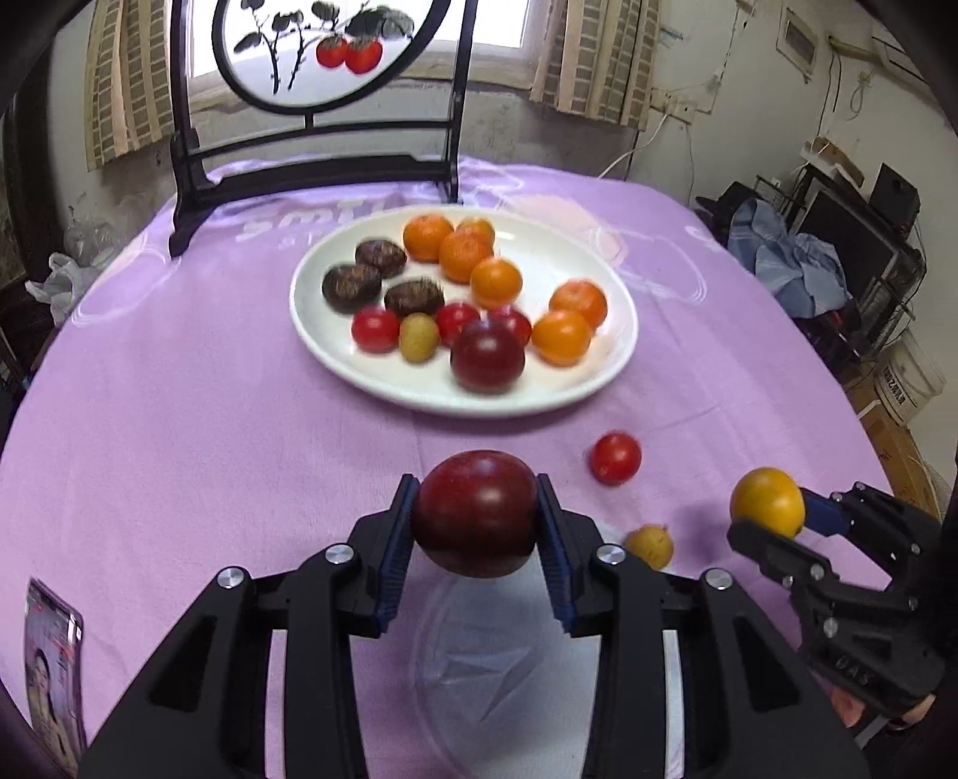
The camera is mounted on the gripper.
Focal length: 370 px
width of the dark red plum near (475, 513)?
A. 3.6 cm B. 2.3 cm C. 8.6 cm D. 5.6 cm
A
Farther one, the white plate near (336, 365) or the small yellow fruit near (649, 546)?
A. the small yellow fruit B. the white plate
B
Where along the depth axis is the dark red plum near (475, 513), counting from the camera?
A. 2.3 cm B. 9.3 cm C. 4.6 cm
B
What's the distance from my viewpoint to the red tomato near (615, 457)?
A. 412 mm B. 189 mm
B
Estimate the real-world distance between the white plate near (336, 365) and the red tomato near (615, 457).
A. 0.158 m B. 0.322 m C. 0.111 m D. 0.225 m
A
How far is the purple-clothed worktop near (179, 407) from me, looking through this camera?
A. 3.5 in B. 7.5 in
B
